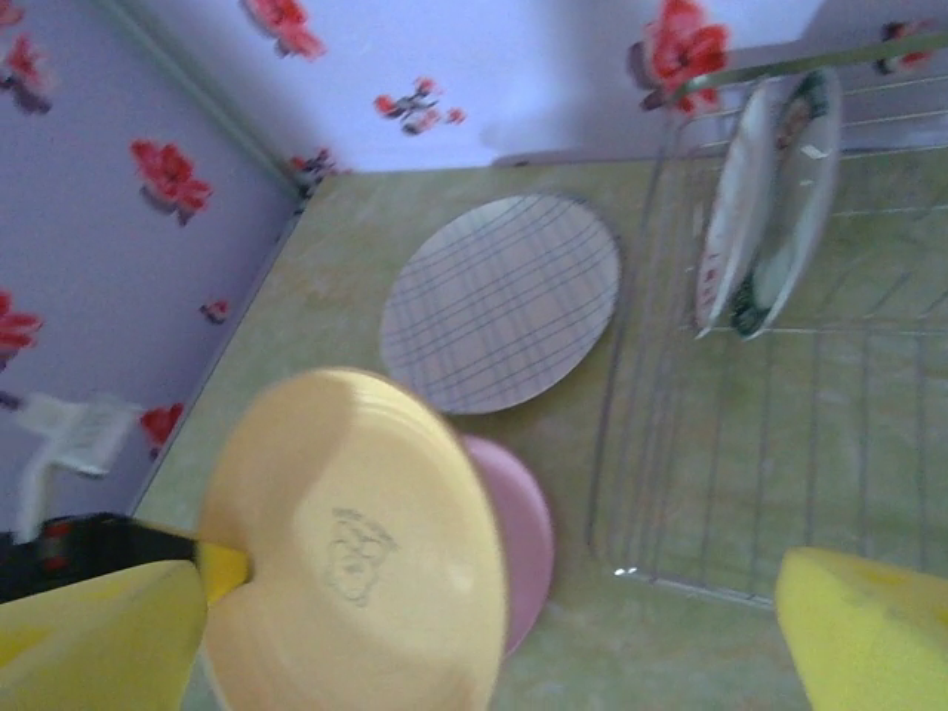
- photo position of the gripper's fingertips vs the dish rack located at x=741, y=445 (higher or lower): lower
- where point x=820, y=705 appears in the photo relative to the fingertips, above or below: below
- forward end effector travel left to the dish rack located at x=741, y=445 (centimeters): 29.3
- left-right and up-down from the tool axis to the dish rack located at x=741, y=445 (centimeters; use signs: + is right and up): [+19.5, -16.8]
